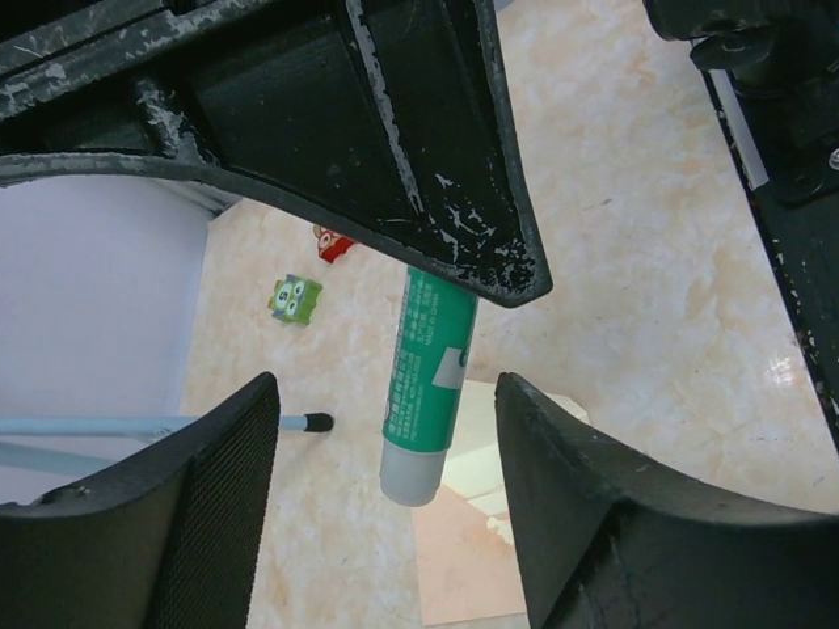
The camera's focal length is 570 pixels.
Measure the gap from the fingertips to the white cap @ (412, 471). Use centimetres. 2.3 centimetres.
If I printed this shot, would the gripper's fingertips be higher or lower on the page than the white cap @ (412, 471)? Higher.
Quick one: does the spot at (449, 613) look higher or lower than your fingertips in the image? Lower.
